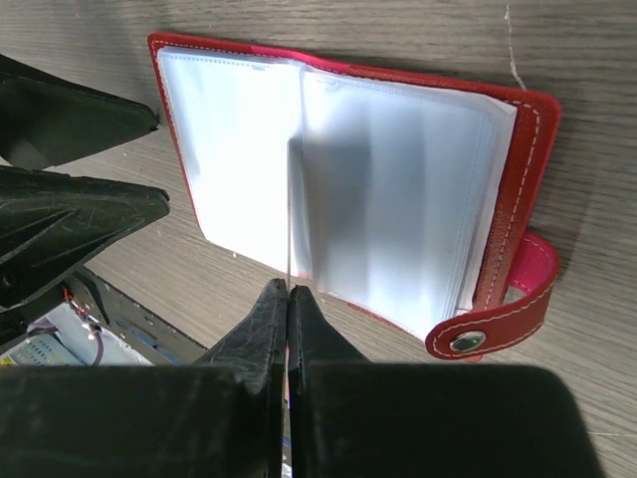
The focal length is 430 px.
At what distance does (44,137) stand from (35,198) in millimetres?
67

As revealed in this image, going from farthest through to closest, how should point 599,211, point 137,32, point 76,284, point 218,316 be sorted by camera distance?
point 76,284
point 218,316
point 137,32
point 599,211

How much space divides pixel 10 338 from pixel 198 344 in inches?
9.96

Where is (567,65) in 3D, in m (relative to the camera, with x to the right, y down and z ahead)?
(0.058, -0.040, 0.102)

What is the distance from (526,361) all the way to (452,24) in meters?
0.12

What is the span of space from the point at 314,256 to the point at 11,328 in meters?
0.45

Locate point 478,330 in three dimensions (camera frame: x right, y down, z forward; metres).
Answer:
(0.043, 0.025, 0.119)

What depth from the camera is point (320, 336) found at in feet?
0.30

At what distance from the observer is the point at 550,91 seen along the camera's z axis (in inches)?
4.23

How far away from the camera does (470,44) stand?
0.368 ft

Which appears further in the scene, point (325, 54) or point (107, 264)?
point (107, 264)

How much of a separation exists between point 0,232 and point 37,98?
0.217 feet

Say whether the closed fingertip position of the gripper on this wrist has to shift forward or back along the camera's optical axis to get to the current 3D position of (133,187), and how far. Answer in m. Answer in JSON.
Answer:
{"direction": "forward", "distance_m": 0.022}

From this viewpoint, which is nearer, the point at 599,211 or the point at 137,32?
the point at 599,211

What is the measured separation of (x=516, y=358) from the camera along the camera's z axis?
160mm

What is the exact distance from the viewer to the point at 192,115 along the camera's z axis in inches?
7.05

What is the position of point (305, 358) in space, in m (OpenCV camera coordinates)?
(-0.003, 0.022, 0.079)

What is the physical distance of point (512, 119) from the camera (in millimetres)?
109

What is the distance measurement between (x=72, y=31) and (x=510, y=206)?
233 millimetres

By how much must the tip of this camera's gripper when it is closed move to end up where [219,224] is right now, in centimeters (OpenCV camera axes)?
(-3.9, -2.5, 6.3)

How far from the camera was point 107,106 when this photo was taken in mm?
198

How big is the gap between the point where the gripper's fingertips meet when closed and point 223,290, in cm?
13.9

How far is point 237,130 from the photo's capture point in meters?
0.17

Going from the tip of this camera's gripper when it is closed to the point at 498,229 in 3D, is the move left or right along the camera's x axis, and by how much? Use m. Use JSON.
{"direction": "right", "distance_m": 0.062}

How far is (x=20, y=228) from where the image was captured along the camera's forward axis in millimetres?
159

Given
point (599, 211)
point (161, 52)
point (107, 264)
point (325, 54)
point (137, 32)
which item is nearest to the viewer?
point (599, 211)

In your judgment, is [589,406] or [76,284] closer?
[589,406]
